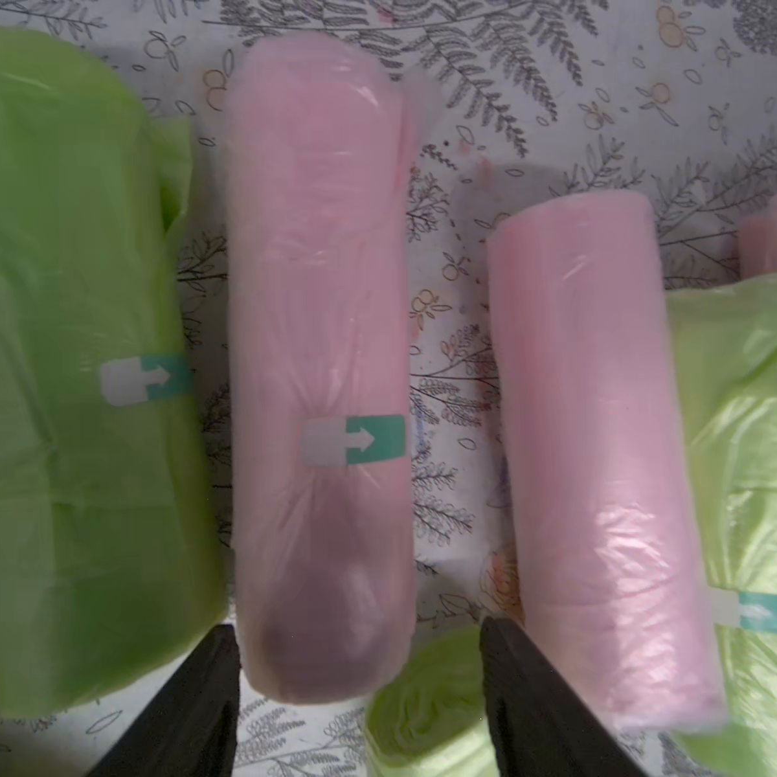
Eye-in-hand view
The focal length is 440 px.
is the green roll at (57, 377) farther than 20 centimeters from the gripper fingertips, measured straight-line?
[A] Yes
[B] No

B

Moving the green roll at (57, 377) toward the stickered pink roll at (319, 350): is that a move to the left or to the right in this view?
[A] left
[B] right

B

